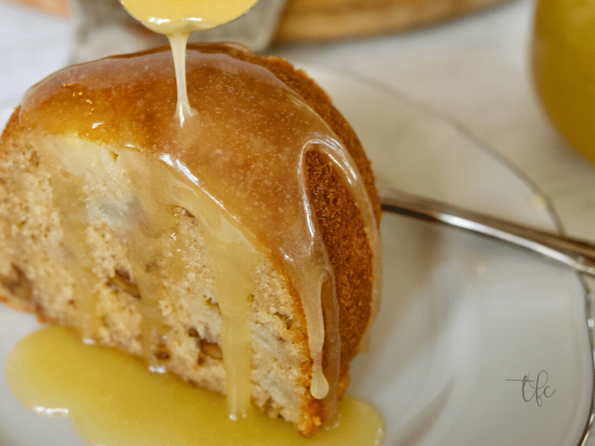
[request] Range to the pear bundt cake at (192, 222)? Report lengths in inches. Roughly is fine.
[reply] From the viewpoint of this photo, the pear bundt cake at (192, 222) is 10 in away.
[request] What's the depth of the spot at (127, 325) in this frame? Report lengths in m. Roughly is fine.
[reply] Along the camera's viewing axis, the spot at (127, 325) is 0.28 m out.
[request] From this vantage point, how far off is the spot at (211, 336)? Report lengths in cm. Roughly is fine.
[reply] The spot at (211, 336) has a depth from the camera of 27 cm.
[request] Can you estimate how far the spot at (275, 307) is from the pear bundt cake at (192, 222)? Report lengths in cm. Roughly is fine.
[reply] The real-world distance between the pear bundt cake at (192, 222) and the spot at (275, 307) is approximately 3 cm.
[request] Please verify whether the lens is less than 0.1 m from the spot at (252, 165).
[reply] No
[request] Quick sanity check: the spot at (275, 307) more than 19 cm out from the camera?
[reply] Yes
